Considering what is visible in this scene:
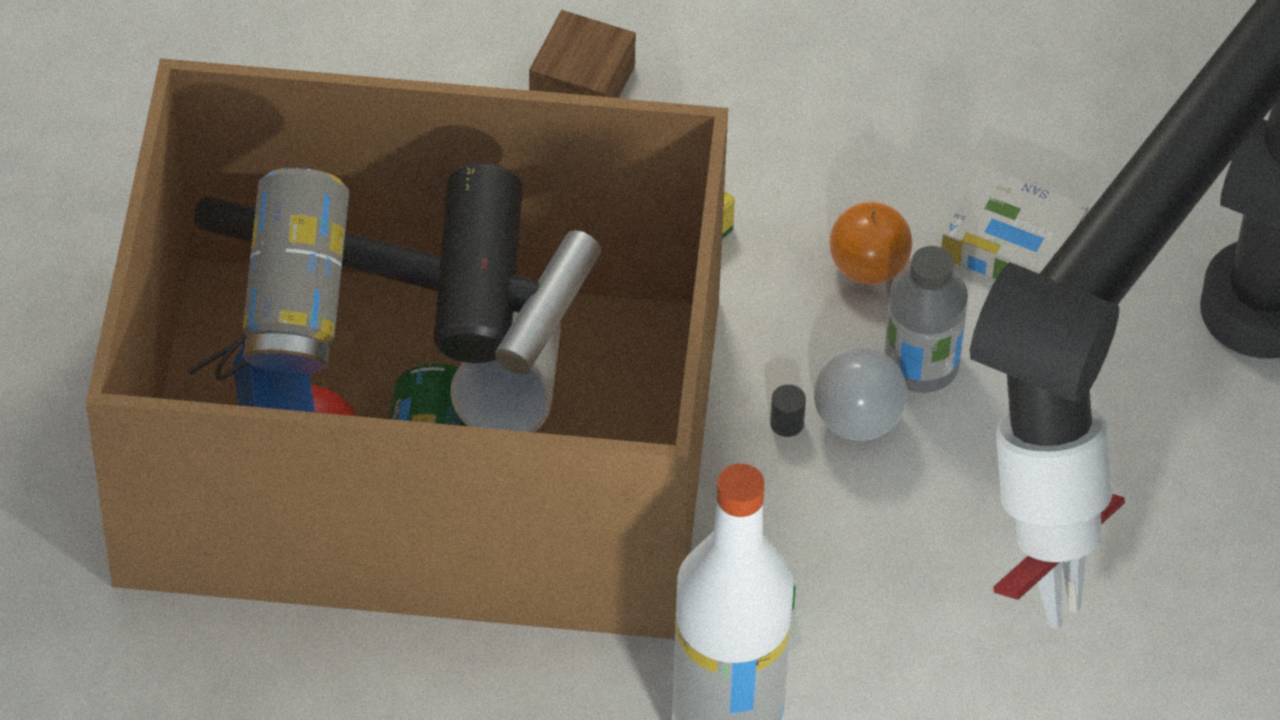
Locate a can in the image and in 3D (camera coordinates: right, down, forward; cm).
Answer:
[477, 261], at (-11.2, -6.8, 311.5)

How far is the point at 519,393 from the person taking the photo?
3212 mm

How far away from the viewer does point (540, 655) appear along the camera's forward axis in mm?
3148

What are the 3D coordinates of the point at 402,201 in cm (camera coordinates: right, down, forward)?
(-17.1, -11.4, 326.5)

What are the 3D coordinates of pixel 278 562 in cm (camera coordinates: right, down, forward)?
(-24.9, 14.0, 312.9)

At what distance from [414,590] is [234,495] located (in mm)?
154

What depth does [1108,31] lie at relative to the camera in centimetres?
349.5

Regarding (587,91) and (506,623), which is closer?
(506,623)

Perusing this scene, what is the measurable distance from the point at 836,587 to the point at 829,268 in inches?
11.14

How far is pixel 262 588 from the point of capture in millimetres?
3158

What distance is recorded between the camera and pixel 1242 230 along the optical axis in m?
3.25

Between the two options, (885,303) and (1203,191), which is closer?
(1203,191)

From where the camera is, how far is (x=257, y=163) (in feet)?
10.65

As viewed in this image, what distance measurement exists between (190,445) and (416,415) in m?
0.21

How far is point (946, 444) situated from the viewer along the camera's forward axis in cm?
326.0

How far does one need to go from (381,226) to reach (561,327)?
0.15 meters

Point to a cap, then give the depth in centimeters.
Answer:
(787,410), 323.8 centimeters

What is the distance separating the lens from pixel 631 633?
315.6 cm

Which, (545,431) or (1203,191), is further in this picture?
(545,431)
